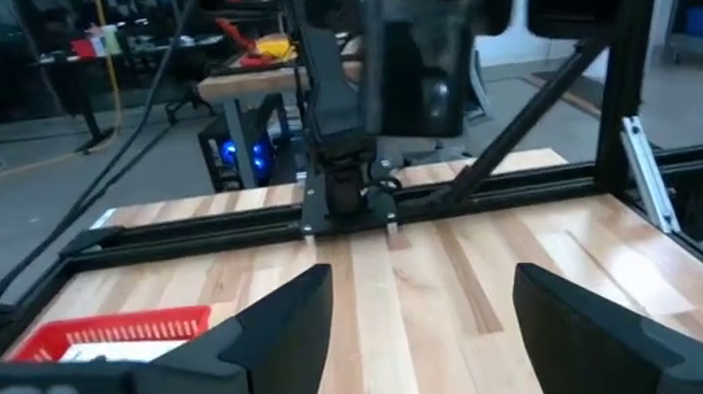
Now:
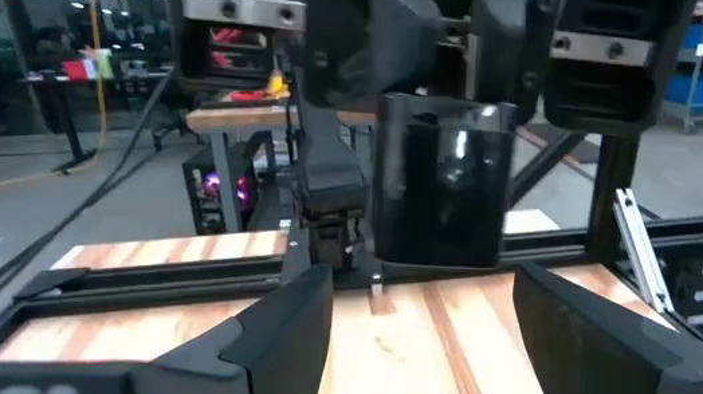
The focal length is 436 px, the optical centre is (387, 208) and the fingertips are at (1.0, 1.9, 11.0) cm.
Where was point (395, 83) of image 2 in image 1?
out of view
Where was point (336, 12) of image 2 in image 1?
out of view
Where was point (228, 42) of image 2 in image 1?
out of view
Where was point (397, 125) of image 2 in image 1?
[374, 26]
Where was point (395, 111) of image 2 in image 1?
[369, 13]
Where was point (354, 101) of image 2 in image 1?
[345, 17]
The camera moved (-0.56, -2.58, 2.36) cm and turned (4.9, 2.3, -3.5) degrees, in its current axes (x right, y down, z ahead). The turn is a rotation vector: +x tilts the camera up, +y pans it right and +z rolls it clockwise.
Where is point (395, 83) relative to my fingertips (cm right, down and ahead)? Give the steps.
Match in image 1: out of view, so can't triangulate
Depth by eye: about 10.1 cm
Right of the camera = (x - centre x) * depth / focal length = (395 - 387) * 10.1 / 436 = 0.2 cm
Down from the camera = (y - centre y) * depth / focal length = (83 - 208) * 10.1 / 436 = -2.9 cm
Offset = (right, down, depth) - fingertips = (0.2, -2.9, 10.1) - (1.0, 1.9, 11.0) = (-0.8, -4.8, -0.9) cm
Is that point where the fingertips would close? no
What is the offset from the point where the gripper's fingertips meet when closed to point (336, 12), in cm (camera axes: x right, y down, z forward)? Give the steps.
Match in image 1: out of view, so can't triangulate
Depth by eye: about 14.2 cm
Right of the camera = (x - centre x) * depth / focal length = (336 - 387) * 14.2 / 436 = -1.7 cm
Down from the camera = (y - centre y) * depth / focal length = (12 - 208) * 14.2 / 436 = -6.4 cm
Offset = (right, down, depth) - fingertips = (-1.7, -6.4, 14.2) - (1.0, 1.9, 11.0) = (-2.7, -8.3, 3.2) cm
Is that point where the fingertips would close? no
